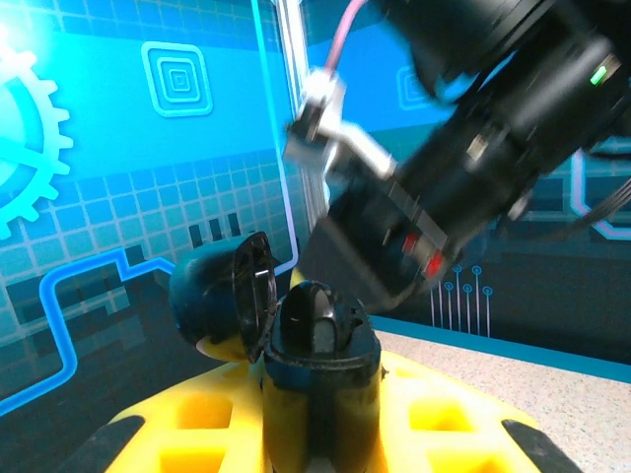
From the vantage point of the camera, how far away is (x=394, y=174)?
0.664ft

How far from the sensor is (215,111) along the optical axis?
2.264ft

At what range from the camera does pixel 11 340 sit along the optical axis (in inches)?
18.50

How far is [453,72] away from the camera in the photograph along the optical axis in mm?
179

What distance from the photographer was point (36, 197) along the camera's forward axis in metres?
0.49

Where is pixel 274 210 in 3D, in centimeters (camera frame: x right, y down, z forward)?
(-8.6, -5.4, 81.2)

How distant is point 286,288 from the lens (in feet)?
2.78

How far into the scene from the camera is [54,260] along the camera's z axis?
0.51 metres

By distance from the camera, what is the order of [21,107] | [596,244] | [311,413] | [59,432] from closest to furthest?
[311,413] < [21,107] < [59,432] < [596,244]

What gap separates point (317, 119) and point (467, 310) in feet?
2.10

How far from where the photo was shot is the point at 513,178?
17.7cm

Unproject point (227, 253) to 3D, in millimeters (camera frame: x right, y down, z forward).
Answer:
(-18, 4, 77)

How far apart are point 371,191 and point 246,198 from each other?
1.947ft

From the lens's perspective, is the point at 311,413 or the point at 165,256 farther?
the point at 165,256

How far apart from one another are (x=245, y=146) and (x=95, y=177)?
0.937ft

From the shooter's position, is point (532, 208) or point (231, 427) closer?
point (231, 427)

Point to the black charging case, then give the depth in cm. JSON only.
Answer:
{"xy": [318, 371], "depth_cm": 6.0}

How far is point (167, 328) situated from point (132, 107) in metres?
0.35
